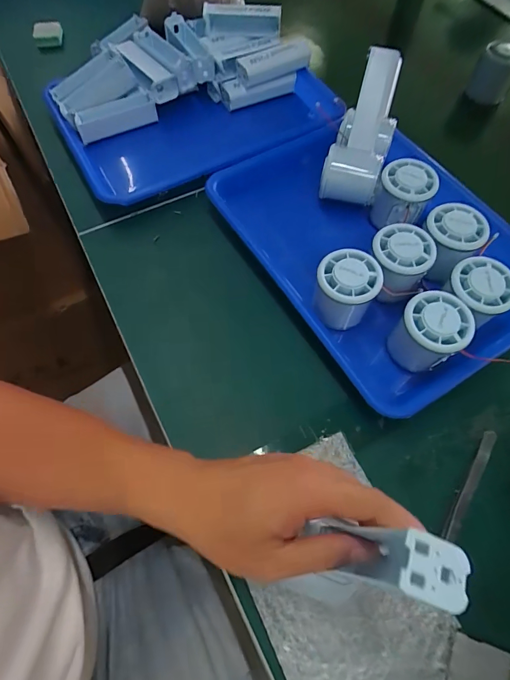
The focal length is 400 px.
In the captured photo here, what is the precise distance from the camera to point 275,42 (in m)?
0.540

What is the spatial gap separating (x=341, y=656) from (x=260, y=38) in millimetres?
671

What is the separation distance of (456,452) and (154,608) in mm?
338

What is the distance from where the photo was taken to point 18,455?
0.300 m

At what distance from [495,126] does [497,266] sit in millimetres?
405

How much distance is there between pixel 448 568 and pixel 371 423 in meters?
0.183

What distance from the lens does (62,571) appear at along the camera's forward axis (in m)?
0.330

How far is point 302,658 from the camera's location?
0.889 ft

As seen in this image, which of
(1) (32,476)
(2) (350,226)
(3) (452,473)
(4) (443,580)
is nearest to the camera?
(4) (443,580)

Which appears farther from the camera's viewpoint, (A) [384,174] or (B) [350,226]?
(B) [350,226]

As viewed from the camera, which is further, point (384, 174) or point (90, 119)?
point (90, 119)

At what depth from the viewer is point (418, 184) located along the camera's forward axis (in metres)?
0.404

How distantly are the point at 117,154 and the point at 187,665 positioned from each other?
0.619 meters

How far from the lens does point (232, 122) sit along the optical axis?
1.877ft

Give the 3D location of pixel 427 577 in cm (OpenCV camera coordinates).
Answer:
(7.4, 10.2, 17.0)

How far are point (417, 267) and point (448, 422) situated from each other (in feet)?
0.461

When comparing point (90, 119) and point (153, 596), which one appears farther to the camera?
point (90, 119)

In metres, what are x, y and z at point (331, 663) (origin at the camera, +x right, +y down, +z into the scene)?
(0.052, 0.219, 0.269)

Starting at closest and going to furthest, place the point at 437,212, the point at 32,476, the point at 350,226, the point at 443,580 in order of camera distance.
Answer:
the point at 443,580, the point at 32,476, the point at 437,212, the point at 350,226

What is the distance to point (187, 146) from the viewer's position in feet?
1.927

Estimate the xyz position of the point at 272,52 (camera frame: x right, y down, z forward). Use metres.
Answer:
(0.023, -0.380, 0.526)

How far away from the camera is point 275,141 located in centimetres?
48.1

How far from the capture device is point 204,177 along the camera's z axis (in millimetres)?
465
